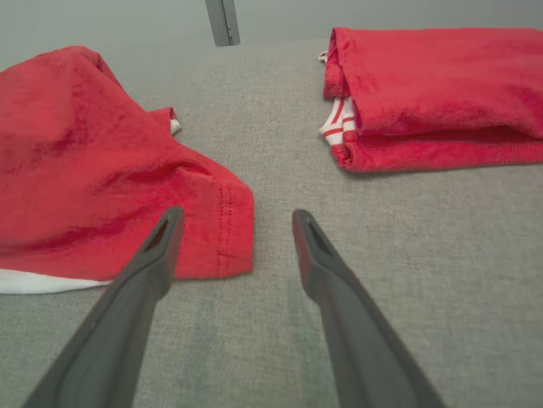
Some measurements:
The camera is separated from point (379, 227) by 0.164 m.
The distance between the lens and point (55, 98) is 0.160 m.
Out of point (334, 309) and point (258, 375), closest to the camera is point (334, 309).
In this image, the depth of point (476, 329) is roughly 0.132 m.
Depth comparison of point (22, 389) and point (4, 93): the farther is point (4, 93).
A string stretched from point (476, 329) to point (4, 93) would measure 0.315 m.
